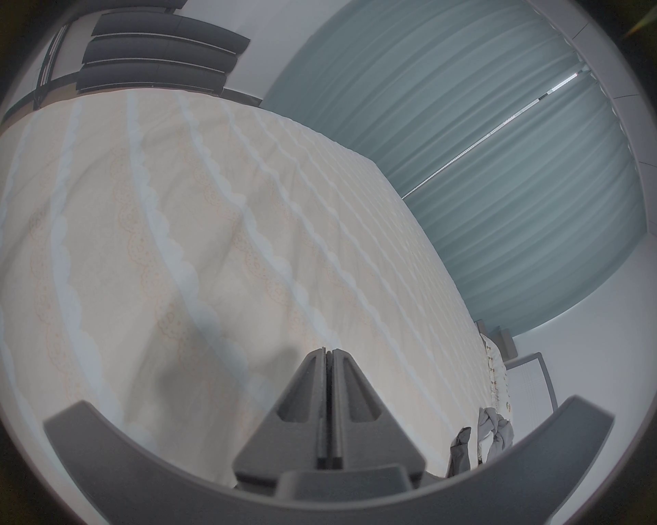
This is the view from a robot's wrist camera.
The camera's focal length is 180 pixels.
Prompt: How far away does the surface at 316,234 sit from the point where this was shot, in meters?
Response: 0.22 meters

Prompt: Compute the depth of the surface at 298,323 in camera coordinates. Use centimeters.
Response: 14 centimeters

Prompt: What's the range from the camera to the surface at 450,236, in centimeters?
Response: 113 centimeters

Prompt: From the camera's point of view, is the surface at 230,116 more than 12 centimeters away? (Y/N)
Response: Y

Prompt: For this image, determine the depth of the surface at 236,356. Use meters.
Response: 0.10 meters

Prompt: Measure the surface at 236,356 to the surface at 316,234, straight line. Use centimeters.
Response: 16 centimeters

